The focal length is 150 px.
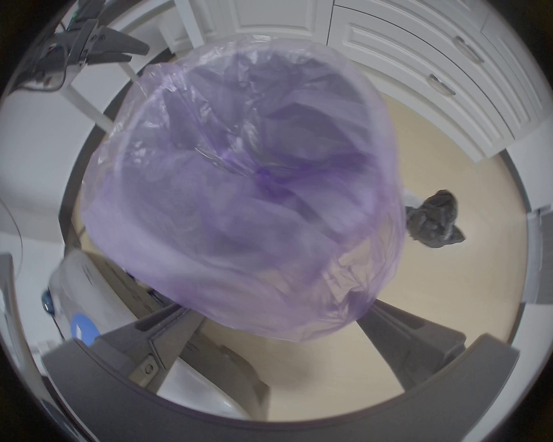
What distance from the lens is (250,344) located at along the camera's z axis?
275 millimetres

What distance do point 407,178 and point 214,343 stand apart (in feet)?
2.103

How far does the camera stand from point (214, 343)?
27.7 centimetres

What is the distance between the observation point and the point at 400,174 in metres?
0.311

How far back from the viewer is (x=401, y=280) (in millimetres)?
276

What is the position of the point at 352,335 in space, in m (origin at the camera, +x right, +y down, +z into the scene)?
(0.171, 0.256, 0.264)

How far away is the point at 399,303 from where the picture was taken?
0.874ft

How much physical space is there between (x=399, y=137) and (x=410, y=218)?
0.290 metres

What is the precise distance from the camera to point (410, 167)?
0.316m

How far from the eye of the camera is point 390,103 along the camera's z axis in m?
0.357

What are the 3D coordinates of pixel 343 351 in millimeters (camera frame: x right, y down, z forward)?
(156, 301, 258)

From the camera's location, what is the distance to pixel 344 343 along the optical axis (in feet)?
0.859

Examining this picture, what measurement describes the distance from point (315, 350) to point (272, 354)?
0.312 ft

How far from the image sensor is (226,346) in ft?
0.904

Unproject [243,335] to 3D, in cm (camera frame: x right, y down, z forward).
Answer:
(-7.3, 25.5, 28.0)
